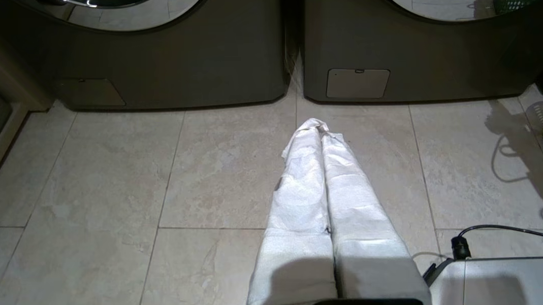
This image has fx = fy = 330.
pixel (468, 237)-pixel (44, 81) closer to camera ... Pixel (468, 237)
measured depth of pixel (62, 182) ... 37.0 inches
Euclidean distance pixel (35, 93) to pixel (62, 182) ... 11.5 inches
pixel (227, 60) depth ... 33.9 inches
pixel (439, 127) distance from lens ... 36.4 inches
